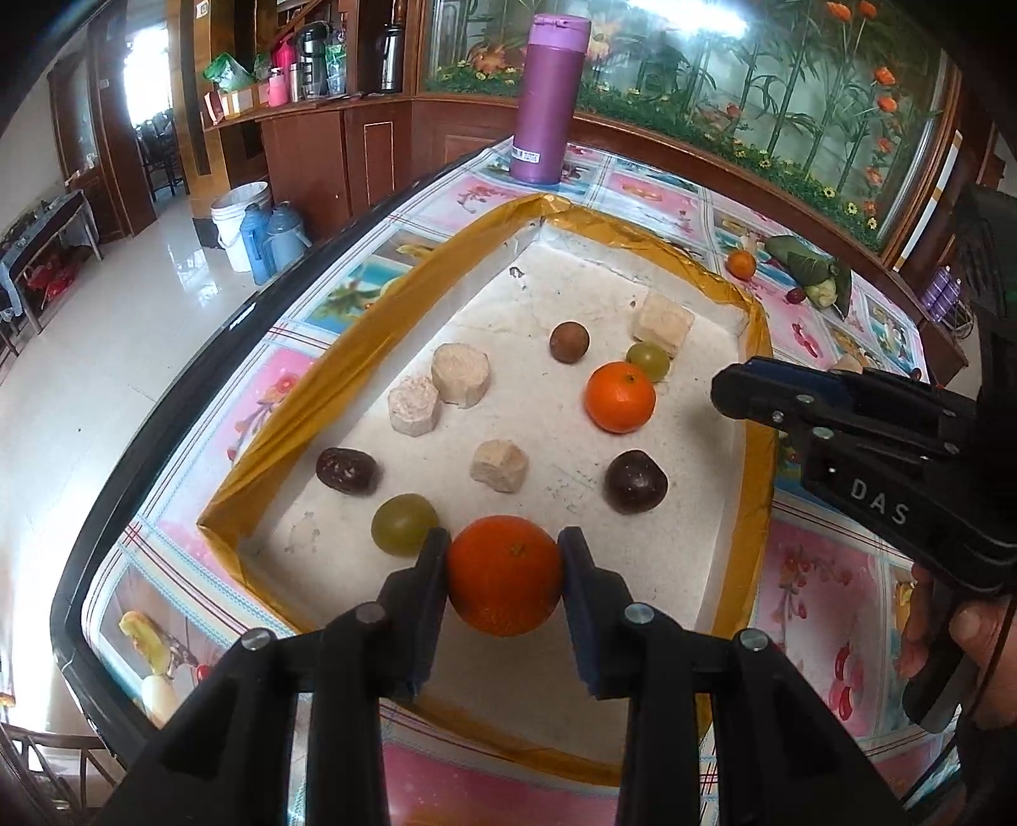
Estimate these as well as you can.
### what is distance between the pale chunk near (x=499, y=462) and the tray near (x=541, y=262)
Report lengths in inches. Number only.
7

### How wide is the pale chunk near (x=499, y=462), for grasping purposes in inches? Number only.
1

